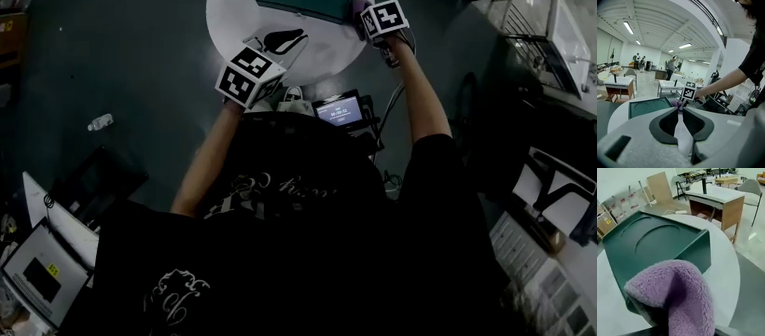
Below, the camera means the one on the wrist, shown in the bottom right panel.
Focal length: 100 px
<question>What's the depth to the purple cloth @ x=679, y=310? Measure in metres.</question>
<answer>About 0.073m</answer>
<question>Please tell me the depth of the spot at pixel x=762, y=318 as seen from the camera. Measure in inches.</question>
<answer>About 20.3in</answer>
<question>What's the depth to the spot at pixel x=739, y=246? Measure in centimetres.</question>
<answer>About 141.4cm</answer>
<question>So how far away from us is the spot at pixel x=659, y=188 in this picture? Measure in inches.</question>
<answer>About 114.8in</answer>
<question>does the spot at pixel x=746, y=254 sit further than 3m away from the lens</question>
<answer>No</answer>
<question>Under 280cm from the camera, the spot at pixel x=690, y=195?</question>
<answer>Yes</answer>
